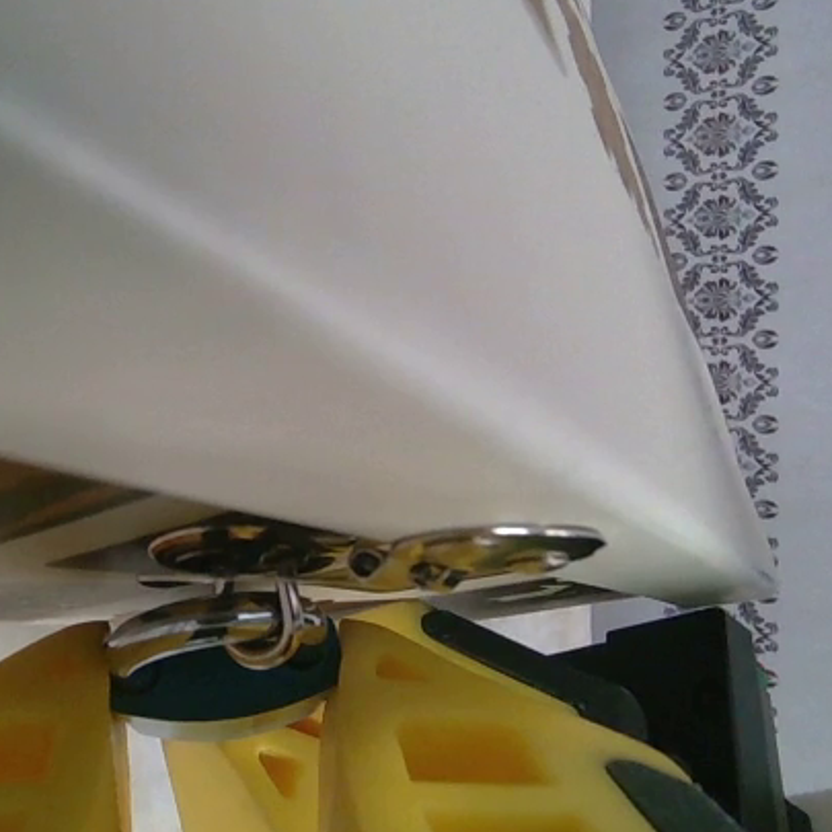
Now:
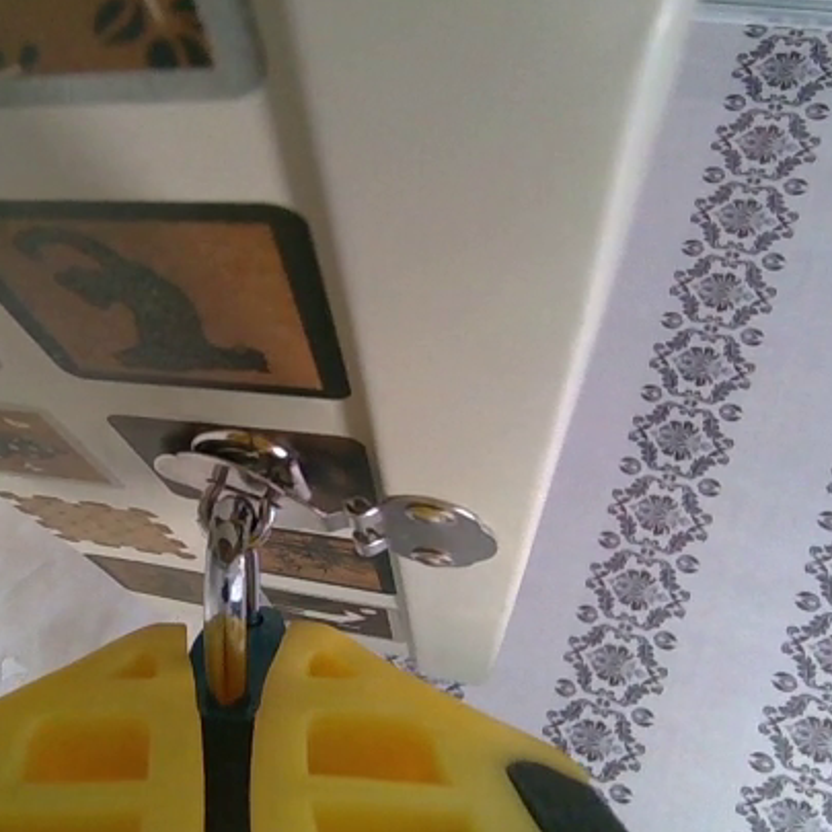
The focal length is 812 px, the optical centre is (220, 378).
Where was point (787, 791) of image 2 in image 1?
out of view
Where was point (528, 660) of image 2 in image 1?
out of view
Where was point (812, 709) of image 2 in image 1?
out of view
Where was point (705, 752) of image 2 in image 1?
out of view
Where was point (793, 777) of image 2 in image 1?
out of view
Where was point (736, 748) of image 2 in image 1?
out of view
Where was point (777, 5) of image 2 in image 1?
out of view
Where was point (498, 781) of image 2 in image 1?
on the gripper
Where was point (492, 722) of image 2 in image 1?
on the gripper
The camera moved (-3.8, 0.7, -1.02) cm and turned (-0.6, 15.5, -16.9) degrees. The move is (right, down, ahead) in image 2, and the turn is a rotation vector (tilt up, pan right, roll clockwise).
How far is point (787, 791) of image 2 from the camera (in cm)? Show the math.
Match in image 1: out of view, so can't triangulate
Depth: about 56.5 cm
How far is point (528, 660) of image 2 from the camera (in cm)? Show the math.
Match in image 1: out of view, so can't triangulate
Depth: about 63.4 cm
